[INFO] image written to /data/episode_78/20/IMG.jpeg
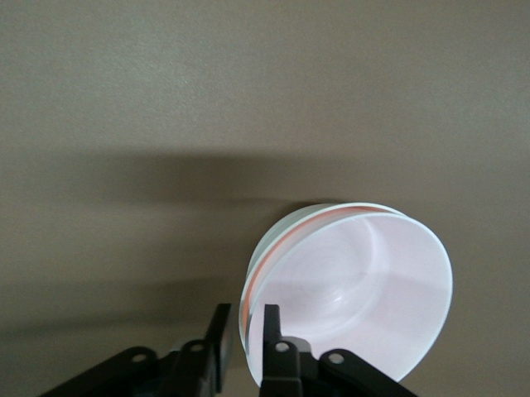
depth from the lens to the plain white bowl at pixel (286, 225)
180 millimetres
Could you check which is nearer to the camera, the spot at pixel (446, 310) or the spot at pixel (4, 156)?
the spot at pixel (4, 156)
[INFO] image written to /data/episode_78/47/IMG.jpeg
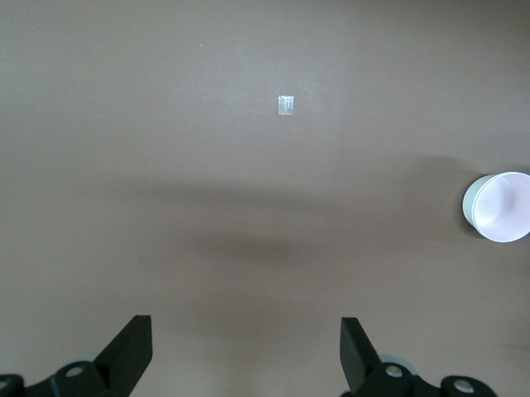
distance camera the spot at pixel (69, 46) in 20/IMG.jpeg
160 millimetres
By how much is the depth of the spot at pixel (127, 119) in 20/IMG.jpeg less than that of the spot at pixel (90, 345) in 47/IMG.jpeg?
436 millimetres
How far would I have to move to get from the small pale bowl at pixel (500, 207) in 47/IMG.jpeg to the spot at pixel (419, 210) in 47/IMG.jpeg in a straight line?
142 millimetres
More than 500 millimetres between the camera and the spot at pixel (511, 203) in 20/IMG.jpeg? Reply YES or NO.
NO
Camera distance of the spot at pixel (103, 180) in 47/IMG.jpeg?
540 millimetres
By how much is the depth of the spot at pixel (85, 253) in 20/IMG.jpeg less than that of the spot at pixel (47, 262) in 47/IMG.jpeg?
383 millimetres
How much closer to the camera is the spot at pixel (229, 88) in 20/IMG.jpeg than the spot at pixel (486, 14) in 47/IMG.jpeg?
323 millimetres
